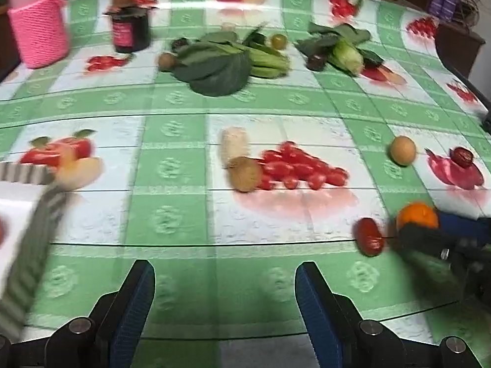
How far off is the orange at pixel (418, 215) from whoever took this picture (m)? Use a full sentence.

Looking through the camera, the orange at pixel (418, 215) is about 0.169 m away.

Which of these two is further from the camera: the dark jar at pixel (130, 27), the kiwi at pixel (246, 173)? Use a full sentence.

In this photo, of the dark jar at pixel (130, 27) and the kiwi at pixel (246, 173), the more distant one is the dark jar.

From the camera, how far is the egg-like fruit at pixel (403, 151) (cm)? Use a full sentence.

The distance from the camera to the egg-like fruit at pixel (403, 151) is 23.6 cm.

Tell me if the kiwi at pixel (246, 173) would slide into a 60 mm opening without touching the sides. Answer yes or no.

yes

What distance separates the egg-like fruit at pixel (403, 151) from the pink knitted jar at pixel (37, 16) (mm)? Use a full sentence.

The direct distance between the egg-like fruit at pixel (403, 151) and the pink knitted jar at pixel (37, 16) works out to 457 mm.

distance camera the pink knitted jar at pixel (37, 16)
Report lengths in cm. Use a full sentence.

Relative to the camera, the pink knitted jar at pixel (37, 16) sits at a depth of 29.8 cm.

